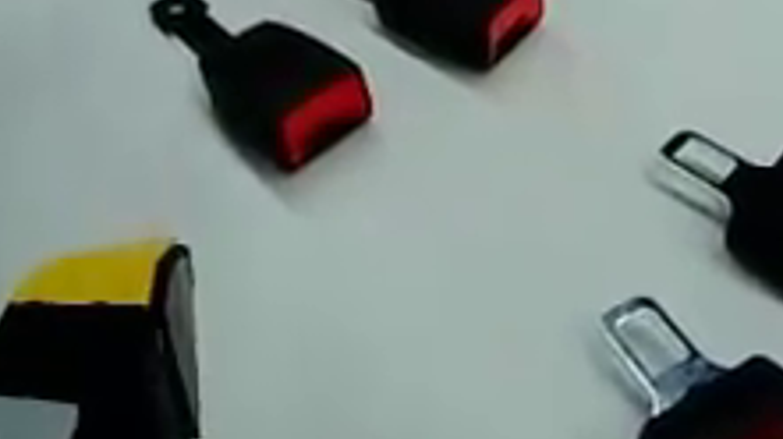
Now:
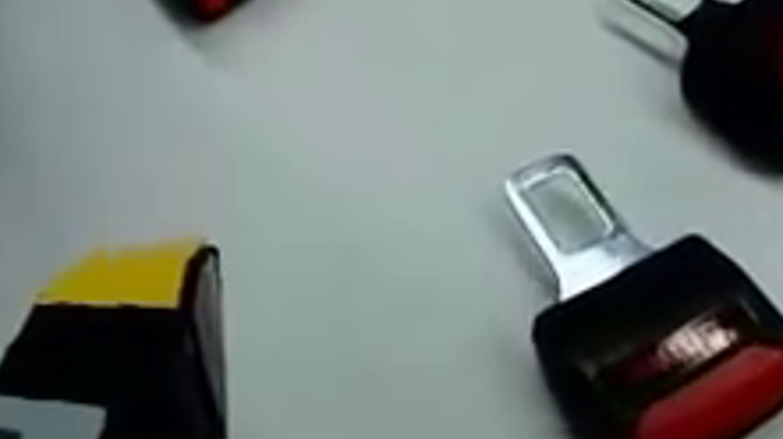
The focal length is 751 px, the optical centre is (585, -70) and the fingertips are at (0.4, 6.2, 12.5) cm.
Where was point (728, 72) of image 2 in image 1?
[767, 227]
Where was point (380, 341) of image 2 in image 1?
out of view
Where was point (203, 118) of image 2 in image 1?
[297, 263]
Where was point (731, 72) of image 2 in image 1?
[771, 227]
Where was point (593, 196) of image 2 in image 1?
[671, 330]
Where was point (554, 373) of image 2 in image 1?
out of view
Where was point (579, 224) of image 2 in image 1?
[662, 354]
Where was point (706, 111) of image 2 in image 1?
[746, 256]
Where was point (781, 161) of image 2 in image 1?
out of view
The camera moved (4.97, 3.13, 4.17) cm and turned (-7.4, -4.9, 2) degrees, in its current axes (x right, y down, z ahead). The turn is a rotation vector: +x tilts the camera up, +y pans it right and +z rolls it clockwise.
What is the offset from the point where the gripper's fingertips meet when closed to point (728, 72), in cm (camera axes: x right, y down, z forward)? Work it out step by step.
Same point in image 1: (767, 227)
Lens distortion: too large to triangulate
Depth ≈ 21.5 cm
Right of the camera ≈ 4.2 cm
Down from the camera ≈ 4.2 cm
Offset = (right, down, depth) − fingertips = (4.2, 4.2, 21.5) − (0.4, 6.2, 12.5) = (3.8, -2.0, 9.0) cm
Would the fingertips close on that exact spot? no
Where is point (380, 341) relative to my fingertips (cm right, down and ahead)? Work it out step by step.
Same point in image 1: out of view, so can't triangulate
Depth ≈ 17.1 cm
Right of the camera ≈ -5.4 cm
Down from the camera ≈ 10.8 cm
Offset = (right, down, depth) − fingertips = (-5.4, 10.8, 17.1) − (0.4, 6.2, 12.5) = (-5.8, 4.6, 4.6) cm
Would the fingertips close on that exact spot? no
